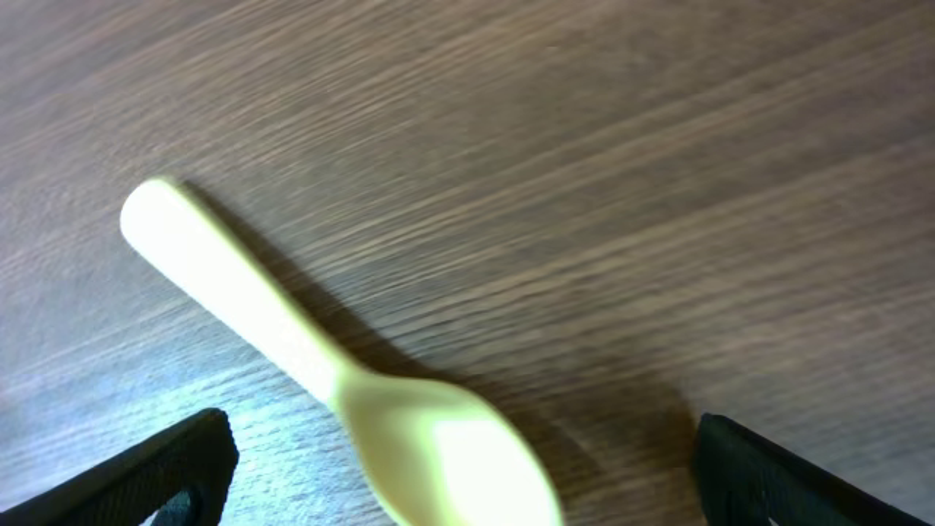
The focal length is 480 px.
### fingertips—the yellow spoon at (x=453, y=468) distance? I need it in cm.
2.0

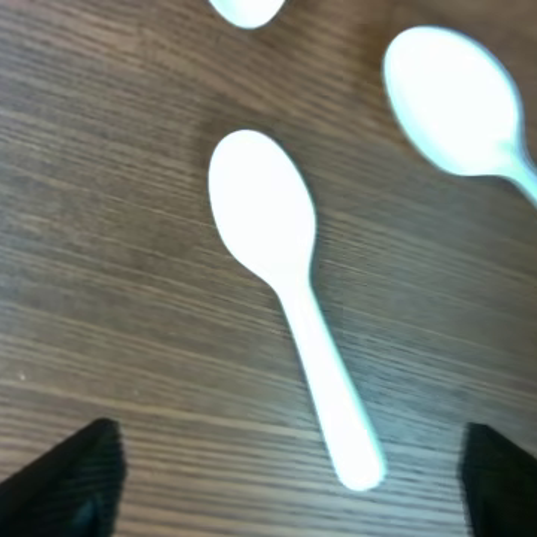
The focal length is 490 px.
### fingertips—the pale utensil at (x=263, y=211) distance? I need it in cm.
8.9

